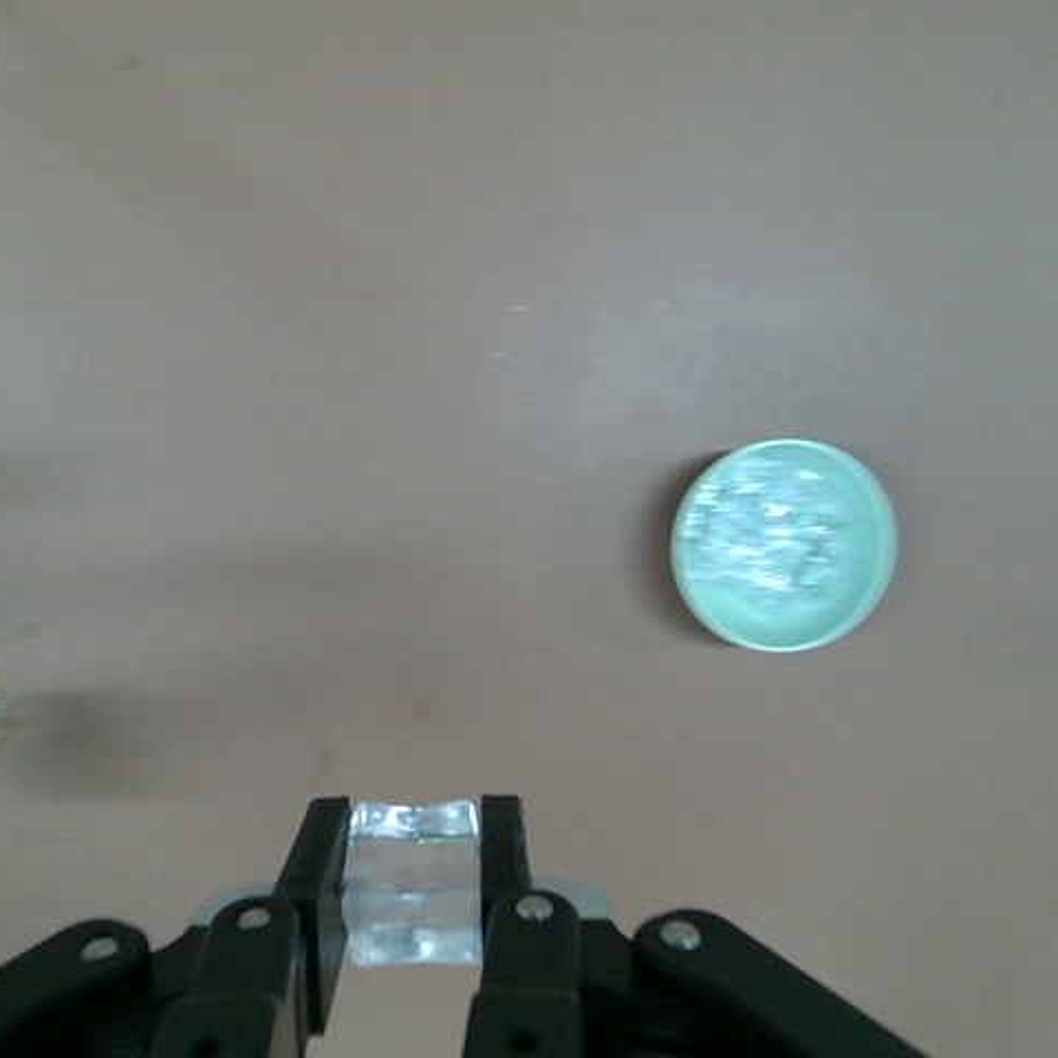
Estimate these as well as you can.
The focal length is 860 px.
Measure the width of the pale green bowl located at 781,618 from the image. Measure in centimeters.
14.2

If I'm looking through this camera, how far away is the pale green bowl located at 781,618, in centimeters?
56.4

